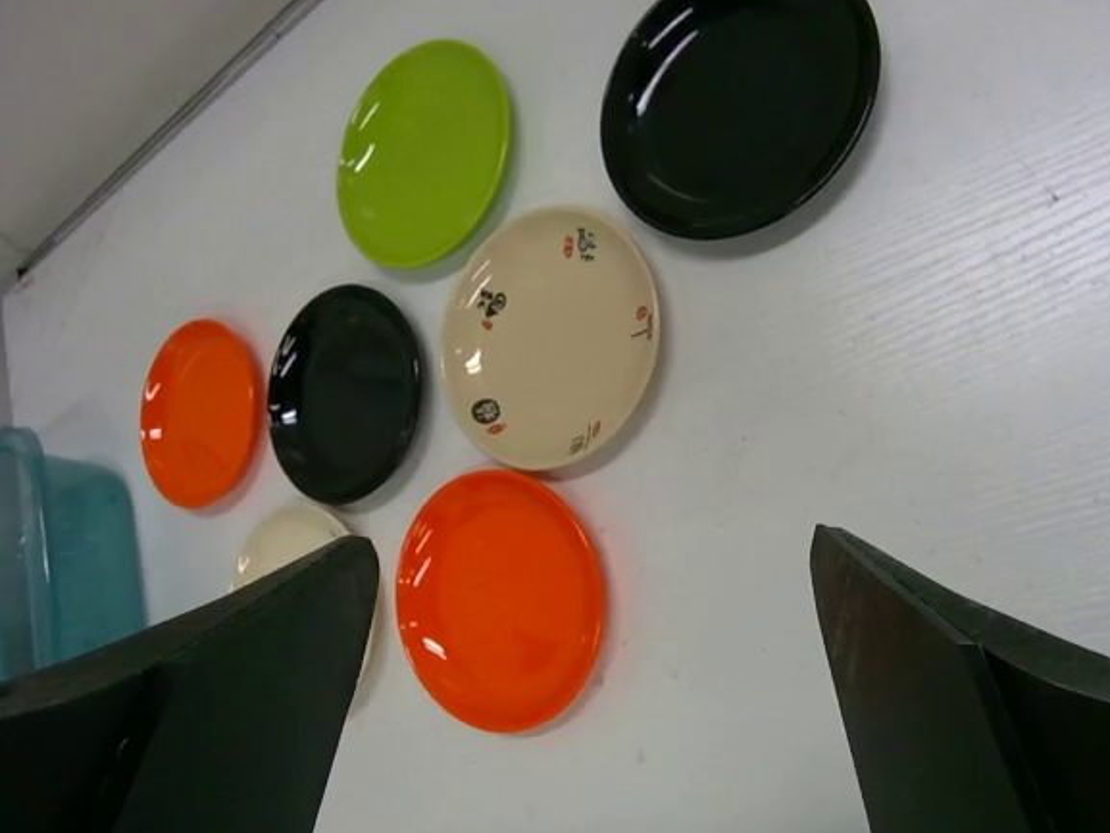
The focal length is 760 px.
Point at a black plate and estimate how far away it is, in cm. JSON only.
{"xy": [741, 89], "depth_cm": 39.2}
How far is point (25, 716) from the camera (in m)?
0.065
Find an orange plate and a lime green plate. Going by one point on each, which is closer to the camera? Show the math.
Orange plate: at (503, 597), depth ~ 44.8 cm
Lime green plate: at (426, 145), depth ~ 49.9 cm
Comparison: 44.8 < 49.9
Answer: orange plate
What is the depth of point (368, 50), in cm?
54.5
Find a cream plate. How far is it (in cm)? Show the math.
Pixel: (553, 329)
Edge pixels: (552, 208), (552, 468)
Apparent span = 468 - 208 = 260 px
Real span ~ 15.3 cm
Distance from the camera = focal length * real span / apparent span = 760 * 15.3 / 260 = 44.7 cm
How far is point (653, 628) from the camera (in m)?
0.404
